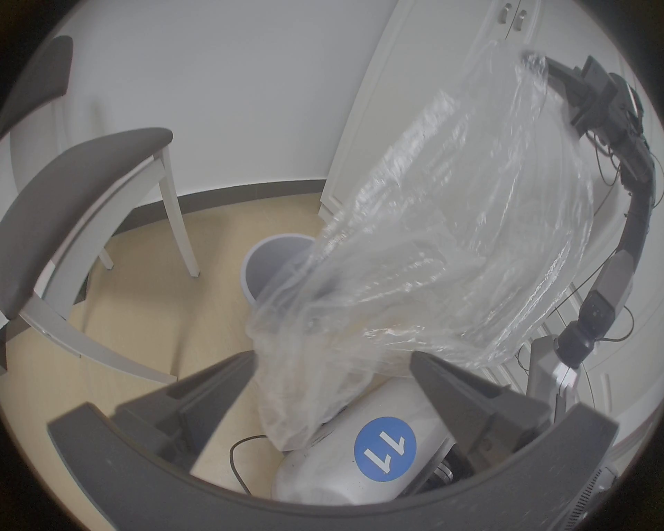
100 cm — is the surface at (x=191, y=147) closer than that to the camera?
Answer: yes
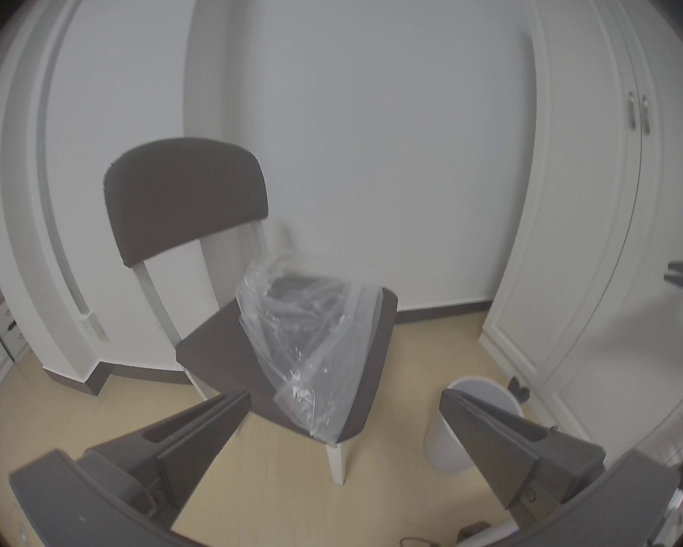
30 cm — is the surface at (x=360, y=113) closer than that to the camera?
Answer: no
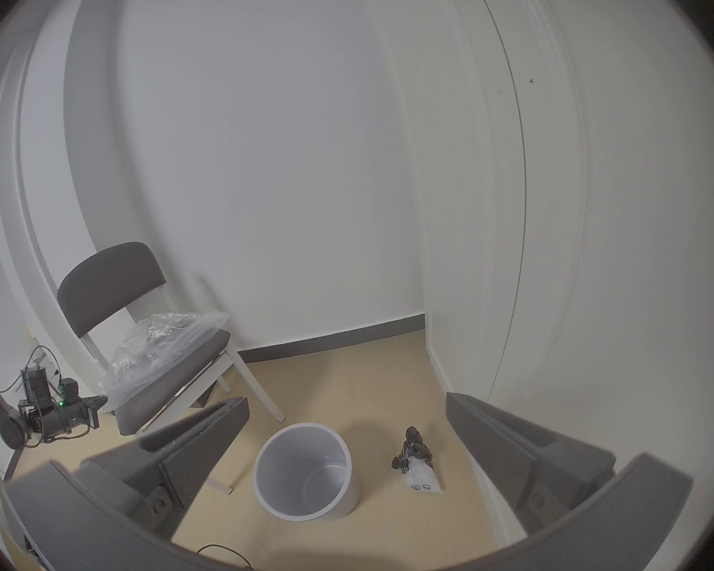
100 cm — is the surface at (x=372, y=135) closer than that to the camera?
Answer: yes
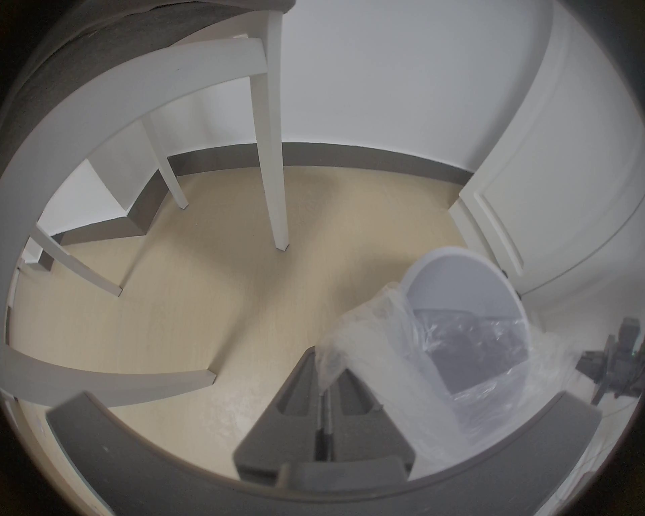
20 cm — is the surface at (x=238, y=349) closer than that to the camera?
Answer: no
